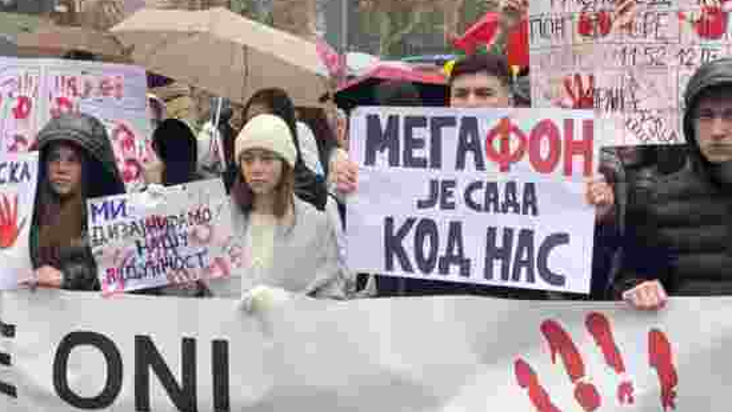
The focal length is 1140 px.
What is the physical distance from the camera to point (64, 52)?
6811 millimetres

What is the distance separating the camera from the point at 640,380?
10.9 feet

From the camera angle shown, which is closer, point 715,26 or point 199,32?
point 715,26

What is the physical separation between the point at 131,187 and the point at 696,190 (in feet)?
8.33

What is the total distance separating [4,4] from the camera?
1378 inches

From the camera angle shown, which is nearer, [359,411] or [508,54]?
[359,411]

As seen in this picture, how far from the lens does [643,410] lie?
3.32 metres

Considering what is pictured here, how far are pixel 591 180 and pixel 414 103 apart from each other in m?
2.68

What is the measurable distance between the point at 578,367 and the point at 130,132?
2.61 meters

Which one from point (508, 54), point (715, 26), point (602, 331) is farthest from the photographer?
point (508, 54)

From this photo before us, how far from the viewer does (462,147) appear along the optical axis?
11.9 ft

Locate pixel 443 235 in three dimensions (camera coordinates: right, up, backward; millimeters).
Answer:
(240, -92, -3634)

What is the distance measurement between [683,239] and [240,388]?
1384 mm

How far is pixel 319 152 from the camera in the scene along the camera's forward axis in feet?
20.7

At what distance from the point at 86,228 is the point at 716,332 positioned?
2.04 metres

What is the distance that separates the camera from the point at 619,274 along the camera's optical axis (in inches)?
136

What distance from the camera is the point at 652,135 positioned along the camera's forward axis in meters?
4.42

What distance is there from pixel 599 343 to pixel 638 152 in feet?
7.23

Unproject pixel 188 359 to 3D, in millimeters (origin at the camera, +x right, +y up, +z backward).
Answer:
(-563, -488, -3599)

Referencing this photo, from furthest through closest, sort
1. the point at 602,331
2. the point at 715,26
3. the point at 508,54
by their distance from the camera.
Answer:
the point at 508,54 > the point at 715,26 > the point at 602,331

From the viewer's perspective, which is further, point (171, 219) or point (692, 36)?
point (692, 36)

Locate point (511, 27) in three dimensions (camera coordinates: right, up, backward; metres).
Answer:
(0.58, 0.72, -4.71)

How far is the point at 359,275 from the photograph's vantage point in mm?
4383
